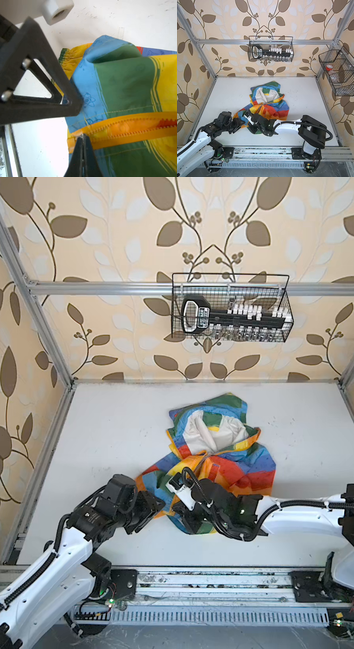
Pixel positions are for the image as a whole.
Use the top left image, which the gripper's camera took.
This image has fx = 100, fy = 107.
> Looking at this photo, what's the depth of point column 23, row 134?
19 cm.
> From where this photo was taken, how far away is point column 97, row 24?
26 cm.
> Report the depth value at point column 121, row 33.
24 cm.
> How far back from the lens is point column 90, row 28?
26 cm.
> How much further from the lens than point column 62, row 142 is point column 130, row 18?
8 cm.
